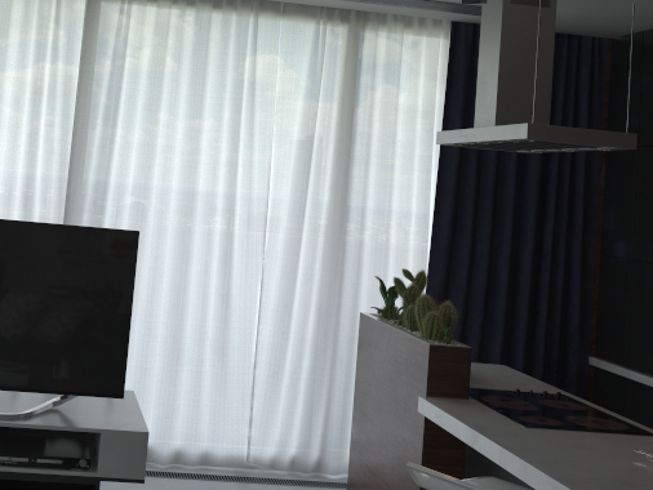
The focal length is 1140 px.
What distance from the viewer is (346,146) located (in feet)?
20.9

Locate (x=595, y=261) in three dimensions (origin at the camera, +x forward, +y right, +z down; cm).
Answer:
(675, 151, 7)

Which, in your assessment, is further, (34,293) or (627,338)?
(627,338)

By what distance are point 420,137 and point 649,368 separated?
1.67m

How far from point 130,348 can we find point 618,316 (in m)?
2.62

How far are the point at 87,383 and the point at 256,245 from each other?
1.71 m

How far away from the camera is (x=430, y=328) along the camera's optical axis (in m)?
4.85

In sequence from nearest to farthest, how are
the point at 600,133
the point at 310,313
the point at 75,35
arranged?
the point at 600,133, the point at 75,35, the point at 310,313

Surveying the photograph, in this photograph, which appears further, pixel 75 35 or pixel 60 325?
pixel 75 35

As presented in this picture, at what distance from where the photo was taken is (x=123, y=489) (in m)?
5.75

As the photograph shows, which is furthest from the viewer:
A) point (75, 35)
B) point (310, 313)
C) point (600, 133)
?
point (310, 313)

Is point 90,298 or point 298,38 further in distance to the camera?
point 298,38

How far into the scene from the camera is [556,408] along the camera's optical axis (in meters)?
4.79

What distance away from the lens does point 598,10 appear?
578cm

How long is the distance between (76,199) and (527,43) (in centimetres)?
253

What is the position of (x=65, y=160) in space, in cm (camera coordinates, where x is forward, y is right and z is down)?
(607, -141, -44)

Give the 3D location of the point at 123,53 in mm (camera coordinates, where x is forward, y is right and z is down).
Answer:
(6036, -1093, -1024)

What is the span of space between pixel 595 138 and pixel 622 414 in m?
2.30

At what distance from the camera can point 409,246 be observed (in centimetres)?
655

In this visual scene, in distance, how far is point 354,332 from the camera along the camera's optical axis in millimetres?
6489

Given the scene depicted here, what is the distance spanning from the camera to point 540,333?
21.8ft

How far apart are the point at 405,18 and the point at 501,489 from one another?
331cm

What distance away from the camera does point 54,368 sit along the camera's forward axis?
4.81m
